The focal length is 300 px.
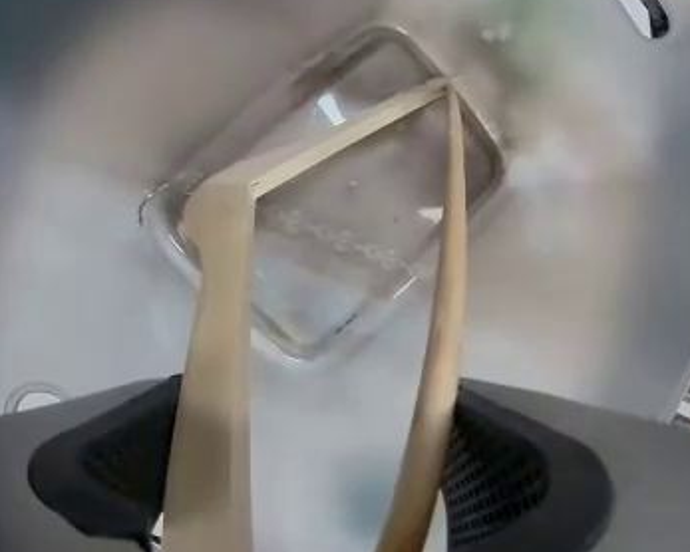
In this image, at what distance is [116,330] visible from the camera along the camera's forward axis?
262mm

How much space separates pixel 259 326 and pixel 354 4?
36.1 cm

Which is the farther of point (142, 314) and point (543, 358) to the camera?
point (543, 358)

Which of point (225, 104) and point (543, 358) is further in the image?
point (543, 358)

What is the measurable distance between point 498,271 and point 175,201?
349 millimetres

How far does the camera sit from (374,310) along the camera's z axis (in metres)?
0.304

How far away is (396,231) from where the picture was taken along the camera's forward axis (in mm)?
291

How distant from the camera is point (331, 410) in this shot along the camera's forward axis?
0.326 m

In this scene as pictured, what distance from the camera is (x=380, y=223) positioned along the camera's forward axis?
0.287 m

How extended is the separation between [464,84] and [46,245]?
48.3 centimetres

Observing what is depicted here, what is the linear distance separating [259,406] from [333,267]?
17.1 centimetres

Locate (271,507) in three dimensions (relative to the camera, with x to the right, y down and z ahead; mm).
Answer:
(-85, 304, 344)

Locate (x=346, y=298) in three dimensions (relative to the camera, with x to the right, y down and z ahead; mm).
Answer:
(2, 22, 296)

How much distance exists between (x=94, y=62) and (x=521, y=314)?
1.845ft

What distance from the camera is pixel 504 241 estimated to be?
32.6 centimetres

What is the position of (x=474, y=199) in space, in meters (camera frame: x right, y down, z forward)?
(0.137, -0.077, 0.302)

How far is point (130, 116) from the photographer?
0.223 meters

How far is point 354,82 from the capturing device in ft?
0.824

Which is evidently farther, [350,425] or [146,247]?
[350,425]

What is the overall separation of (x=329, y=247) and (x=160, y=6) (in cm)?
31.7

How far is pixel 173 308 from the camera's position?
272 mm
